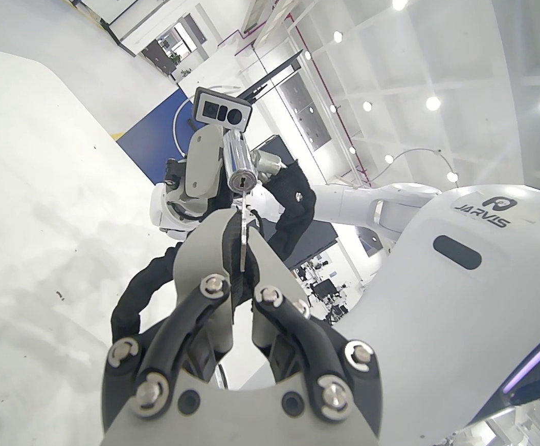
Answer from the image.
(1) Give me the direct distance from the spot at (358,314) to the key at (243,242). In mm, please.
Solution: approximately 368 millimetres
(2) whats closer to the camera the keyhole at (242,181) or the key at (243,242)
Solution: the key
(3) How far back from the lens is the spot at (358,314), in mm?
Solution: approximately 415 millimetres
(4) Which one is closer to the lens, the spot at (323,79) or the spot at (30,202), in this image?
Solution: the spot at (30,202)
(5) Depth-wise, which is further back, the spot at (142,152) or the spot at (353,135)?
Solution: the spot at (353,135)
